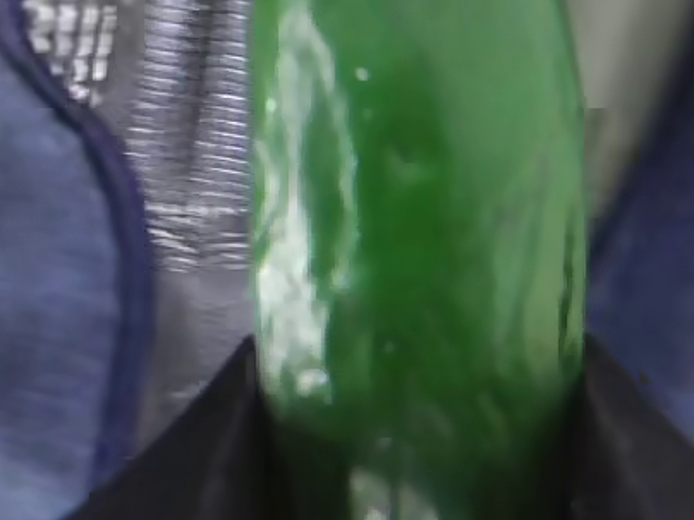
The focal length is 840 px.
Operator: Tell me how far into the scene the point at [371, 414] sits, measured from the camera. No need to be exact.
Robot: 0.09 m
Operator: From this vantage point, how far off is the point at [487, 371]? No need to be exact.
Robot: 0.09 m
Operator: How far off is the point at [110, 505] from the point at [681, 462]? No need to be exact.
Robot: 0.06 m
